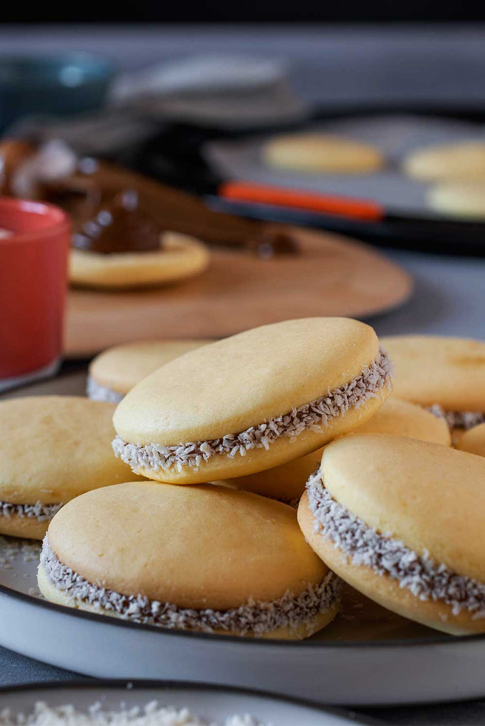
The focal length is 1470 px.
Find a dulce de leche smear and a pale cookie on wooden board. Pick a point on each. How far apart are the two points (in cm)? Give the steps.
Dulce de leche smear: at (120, 228), depth ≈ 55.9 cm
Pale cookie on wooden board: at (140, 265), depth ≈ 54.7 cm
Difference in the image plane ≈ 1.7 cm
Depth difference = 55.9 - 54.7 = 1.2 cm
Total distance = √(difference in the image plane² + depth difference²) = √(1.7² + 1.2²) = 2.1 cm
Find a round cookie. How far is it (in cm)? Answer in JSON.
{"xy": [189, 562], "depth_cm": 33.6}
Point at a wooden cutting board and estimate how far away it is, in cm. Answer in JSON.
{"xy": [242, 294], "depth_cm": 55.6}
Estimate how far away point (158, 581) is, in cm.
33.4
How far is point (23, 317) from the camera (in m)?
0.46
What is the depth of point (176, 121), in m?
0.72
